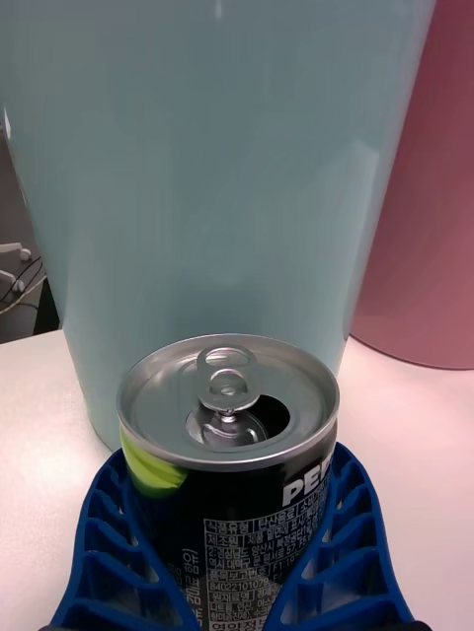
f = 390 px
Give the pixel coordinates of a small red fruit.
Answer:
I'd need a view that shows the small red fruit, and this one doesn't.
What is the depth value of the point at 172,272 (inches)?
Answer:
The depth is 4.7 inches.
